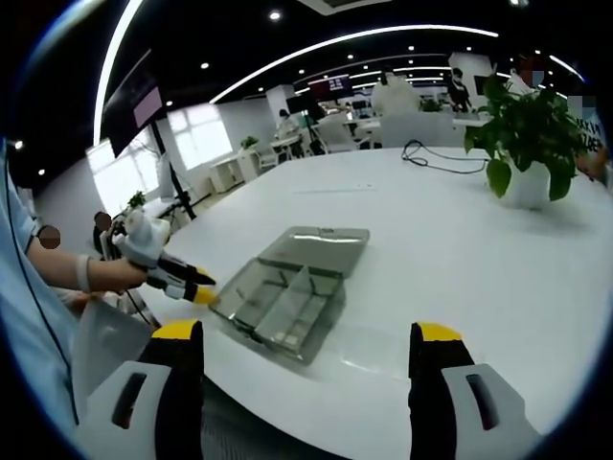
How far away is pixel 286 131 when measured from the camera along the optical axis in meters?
3.92

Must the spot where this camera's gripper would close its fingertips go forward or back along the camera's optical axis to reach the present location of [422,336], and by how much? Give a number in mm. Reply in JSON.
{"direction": "back", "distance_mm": 44}

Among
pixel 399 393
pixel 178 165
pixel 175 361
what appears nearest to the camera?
pixel 175 361

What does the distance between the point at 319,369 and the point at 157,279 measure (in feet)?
0.86

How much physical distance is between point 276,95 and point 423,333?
6.24m

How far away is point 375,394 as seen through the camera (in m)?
0.15

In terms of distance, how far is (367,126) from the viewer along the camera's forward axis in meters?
2.46

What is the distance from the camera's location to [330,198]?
1.901 ft

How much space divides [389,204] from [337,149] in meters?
1.97

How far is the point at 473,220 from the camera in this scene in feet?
1.02

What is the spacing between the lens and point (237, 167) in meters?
4.41

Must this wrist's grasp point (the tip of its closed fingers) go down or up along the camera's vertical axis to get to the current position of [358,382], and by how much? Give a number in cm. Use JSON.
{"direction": "down", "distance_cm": 8.9}

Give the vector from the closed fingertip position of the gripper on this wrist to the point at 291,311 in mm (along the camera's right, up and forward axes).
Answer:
(-25, -44, 143)

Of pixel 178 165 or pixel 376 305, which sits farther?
pixel 178 165

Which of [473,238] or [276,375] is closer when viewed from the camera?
[276,375]

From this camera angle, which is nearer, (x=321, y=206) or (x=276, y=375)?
(x=276, y=375)

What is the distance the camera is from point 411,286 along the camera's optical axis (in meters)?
0.25

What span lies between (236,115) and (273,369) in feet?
20.68

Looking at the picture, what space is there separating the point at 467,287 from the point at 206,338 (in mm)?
391

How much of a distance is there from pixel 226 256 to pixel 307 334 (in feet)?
1.11

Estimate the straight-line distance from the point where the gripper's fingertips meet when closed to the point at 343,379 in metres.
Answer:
0.11

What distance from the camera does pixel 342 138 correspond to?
6.687 feet

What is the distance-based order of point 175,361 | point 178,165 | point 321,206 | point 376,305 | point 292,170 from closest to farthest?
point 175,361, point 376,305, point 321,206, point 292,170, point 178,165

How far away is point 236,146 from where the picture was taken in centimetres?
505.0

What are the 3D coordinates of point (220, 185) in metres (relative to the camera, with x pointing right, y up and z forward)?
(-2.046, 1.195, 4.416)

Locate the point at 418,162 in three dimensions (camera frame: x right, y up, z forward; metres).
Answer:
(0.438, 0.290, 0.679)

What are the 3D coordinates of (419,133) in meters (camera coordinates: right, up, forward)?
(0.634, 0.578, 0.918)
